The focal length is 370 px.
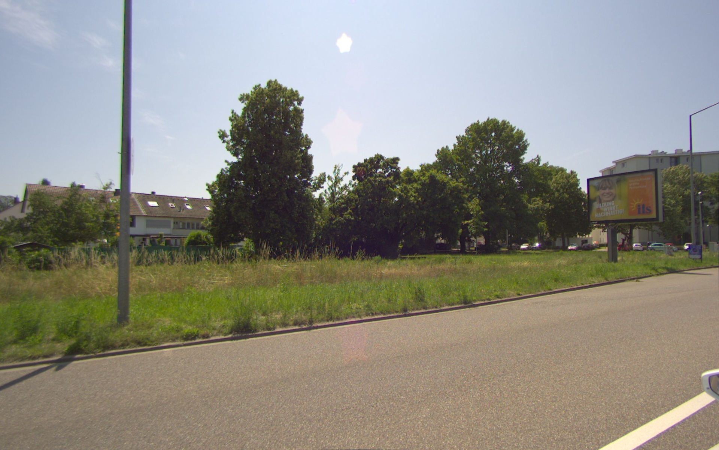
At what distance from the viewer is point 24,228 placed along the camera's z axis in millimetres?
36624

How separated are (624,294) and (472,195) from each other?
42.6 meters

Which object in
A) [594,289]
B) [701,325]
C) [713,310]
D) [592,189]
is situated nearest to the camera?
[701,325]

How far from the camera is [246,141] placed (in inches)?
1166

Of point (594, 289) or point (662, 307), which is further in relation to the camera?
point (594, 289)

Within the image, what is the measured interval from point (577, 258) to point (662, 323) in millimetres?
16067

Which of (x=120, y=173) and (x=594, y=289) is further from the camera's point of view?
(x=594, y=289)

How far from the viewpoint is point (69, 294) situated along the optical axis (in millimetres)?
7214

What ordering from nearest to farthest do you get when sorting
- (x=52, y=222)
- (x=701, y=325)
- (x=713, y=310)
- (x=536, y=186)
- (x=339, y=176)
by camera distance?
(x=701, y=325), (x=713, y=310), (x=52, y=222), (x=339, y=176), (x=536, y=186)

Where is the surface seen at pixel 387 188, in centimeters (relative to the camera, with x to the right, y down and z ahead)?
(309, -468, 4519)

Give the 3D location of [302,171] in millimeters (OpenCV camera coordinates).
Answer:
(-5120, -4608, 31579)

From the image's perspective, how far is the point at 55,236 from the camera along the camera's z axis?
35.1m

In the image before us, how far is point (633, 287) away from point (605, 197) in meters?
13.0

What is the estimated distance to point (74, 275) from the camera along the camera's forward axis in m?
8.64

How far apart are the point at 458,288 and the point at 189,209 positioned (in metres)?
62.9

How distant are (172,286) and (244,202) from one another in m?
18.8

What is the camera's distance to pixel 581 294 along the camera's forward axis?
9.97 metres

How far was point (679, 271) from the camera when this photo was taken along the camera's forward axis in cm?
1759

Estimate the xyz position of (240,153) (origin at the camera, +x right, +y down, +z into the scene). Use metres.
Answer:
(-9.21, -5.43, 28.04)

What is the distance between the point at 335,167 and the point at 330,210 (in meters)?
7.39

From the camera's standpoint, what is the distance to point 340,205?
41.0 metres

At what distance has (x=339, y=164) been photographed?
48.6 metres

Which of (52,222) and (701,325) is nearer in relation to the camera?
(701,325)
